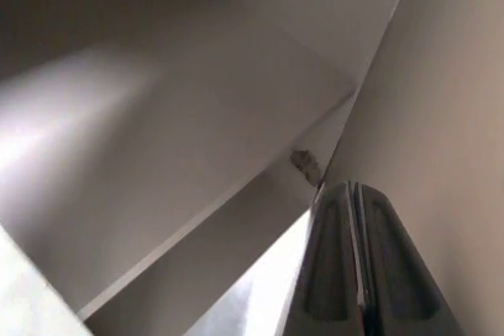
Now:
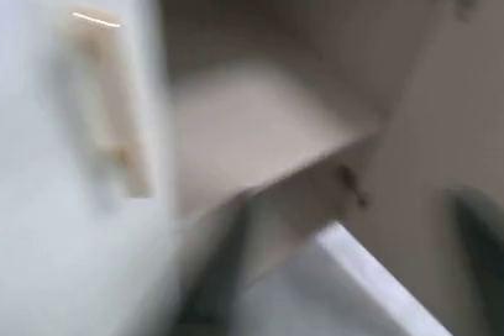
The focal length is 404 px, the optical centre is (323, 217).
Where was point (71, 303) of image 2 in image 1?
out of view
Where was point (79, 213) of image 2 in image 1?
out of view
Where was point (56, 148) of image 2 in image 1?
out of view
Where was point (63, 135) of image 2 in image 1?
out of view
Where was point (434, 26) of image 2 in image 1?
out of view
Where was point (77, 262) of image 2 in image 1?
out of view
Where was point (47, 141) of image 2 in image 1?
out of view
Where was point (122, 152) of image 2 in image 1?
out of view
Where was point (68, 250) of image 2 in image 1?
out of view
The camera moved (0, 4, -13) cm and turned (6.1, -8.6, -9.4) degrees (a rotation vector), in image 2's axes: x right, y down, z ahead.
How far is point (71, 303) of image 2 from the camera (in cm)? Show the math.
Same point in image 1: out of view, so can't triangulate
Estimated depth ≈ 40.4 cm
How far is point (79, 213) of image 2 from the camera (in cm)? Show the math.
Same point in image 1: out of view, so can't triangulate
Estimated depth ≈ 32.1 cm
